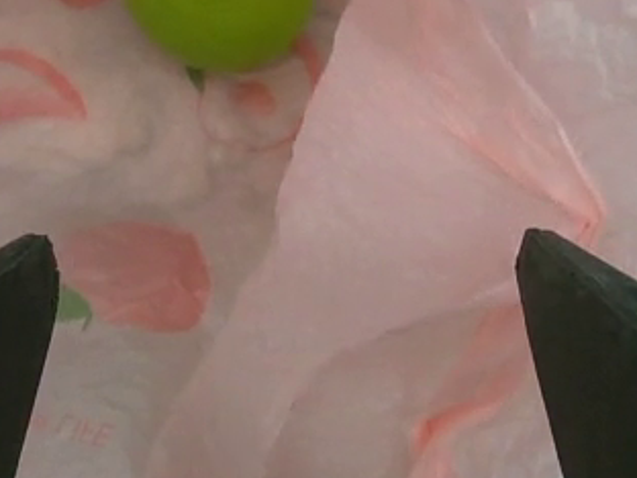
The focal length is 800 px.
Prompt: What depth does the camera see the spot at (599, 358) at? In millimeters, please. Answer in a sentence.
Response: The picture puts the spot at (599, 358) at a depth of 109 millimetres.

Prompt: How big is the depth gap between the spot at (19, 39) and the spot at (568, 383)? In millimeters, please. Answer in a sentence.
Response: The spot at (19, 39) sits deeper in the scene than the spot at (568, 383), by 225 millimetres.

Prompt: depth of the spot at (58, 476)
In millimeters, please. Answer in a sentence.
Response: The distance from the camera to the spot at (58, 476) is 335 millimetres.

